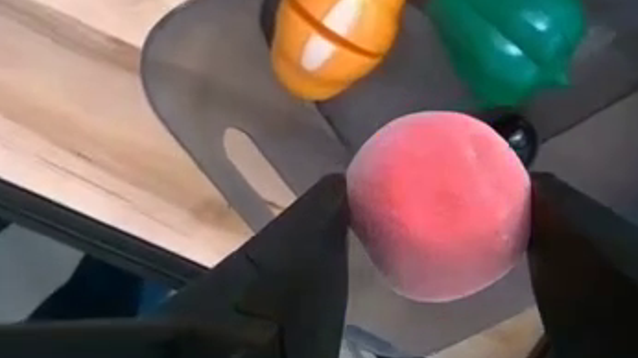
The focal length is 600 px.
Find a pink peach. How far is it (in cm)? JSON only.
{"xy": [436, 203], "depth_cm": 9.4}
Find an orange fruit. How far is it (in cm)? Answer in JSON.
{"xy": [342, 13], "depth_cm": 21.0}
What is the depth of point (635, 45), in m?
0.242
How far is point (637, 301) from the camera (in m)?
0.065
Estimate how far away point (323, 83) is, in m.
0.222
